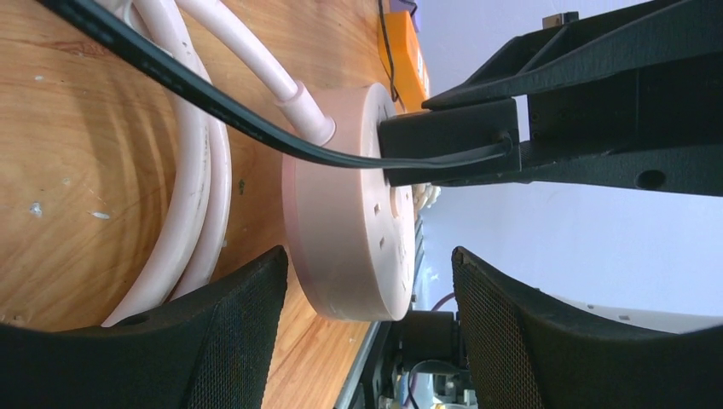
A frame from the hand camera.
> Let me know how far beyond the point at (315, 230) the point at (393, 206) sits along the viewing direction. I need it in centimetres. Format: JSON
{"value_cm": 3.5}
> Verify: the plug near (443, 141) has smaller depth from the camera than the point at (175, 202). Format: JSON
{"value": false}
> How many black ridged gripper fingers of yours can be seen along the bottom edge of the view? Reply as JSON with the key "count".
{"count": 2}
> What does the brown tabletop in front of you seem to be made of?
Wood
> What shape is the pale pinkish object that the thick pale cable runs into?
It is a thick, round disc, like a short cylinder.
